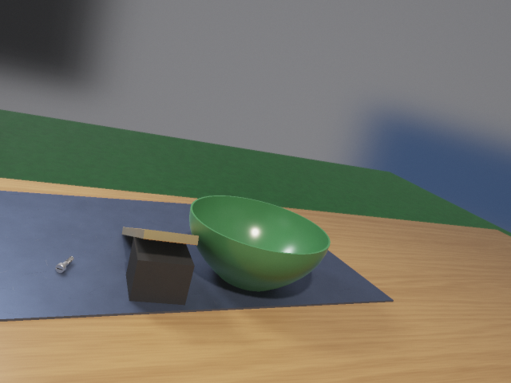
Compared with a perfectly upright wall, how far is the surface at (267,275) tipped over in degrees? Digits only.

30

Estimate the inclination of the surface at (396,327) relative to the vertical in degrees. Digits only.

90

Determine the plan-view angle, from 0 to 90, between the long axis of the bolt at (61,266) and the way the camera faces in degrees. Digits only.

1

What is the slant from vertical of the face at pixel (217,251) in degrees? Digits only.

21

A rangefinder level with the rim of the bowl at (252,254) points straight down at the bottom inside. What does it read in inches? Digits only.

3.1

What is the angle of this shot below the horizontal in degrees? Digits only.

15

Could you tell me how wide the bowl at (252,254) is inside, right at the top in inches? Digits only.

7.7

